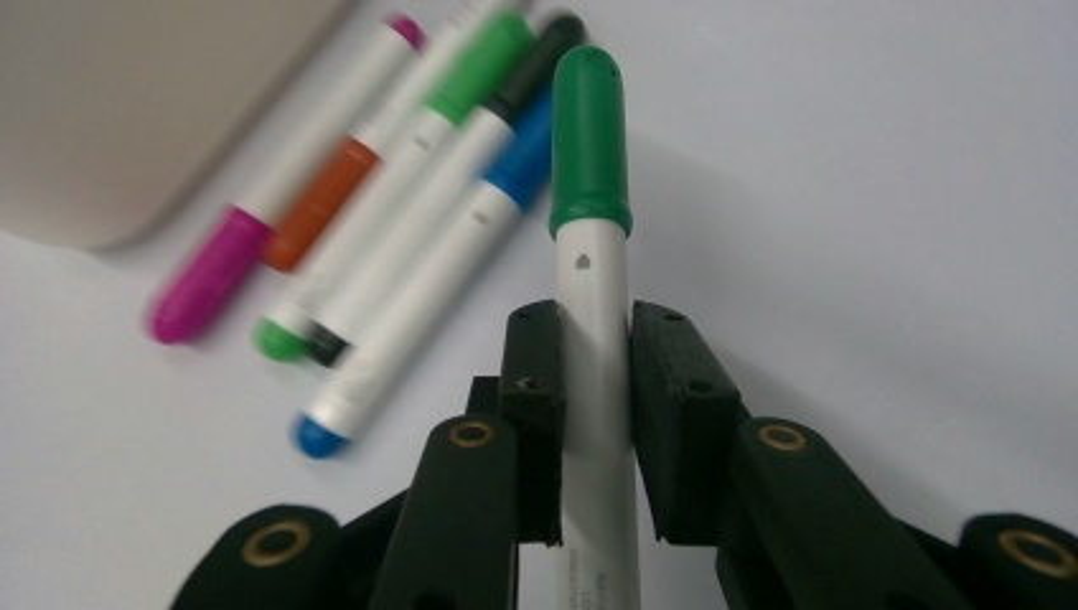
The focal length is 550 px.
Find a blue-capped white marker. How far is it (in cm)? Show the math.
Location: (499, 196)
Edge pixels: (417, 265), (456, 294)
Apparent size = √((456 - 417)² + (294 - 265)²) = 49 px
Physical size ≈ 1.4 cm
Depth = focal length × physical size / apparent size = 550 × 1.4 / 49 = 15.7 cm
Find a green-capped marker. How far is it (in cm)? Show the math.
Location: (588, 108)
Edge pixels: (555, 139), (624, 141)
Apparent size = √((624 - 555)² + (141 - 139)²) = 69 px
Physical size ≈ 1.5 cm
Depth = focal length × physical size / apparent size = 550 × 1.5 / 69 = 12.0 cm
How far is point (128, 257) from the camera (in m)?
0.197
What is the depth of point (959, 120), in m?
0.157
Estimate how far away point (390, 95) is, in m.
0.185
